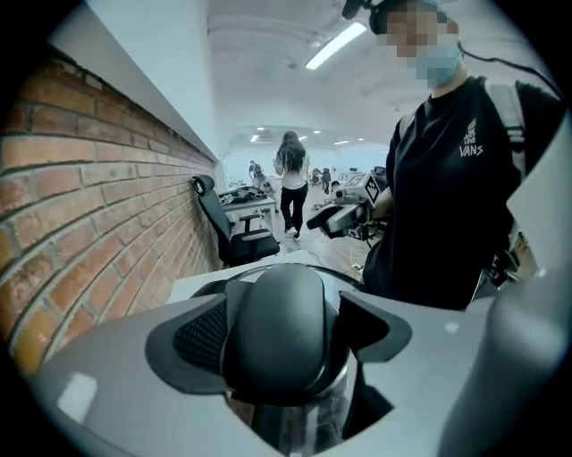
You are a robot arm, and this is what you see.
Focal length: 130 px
| depth at point (289, 324) (metres) | 0.068 |
| point (332, 172) depth (from camera) (metres) | 4.939 |
| point (207, 254)/point (174, 253) closer to camera | point (174, 253) |
| estimated depth of point (358, 163) (metres) | 4.345 |
| point (188, 183) camera distance (metres) | 0.842 |
| sensor-to-point (247, 119) distance (metres) | 2.118 |
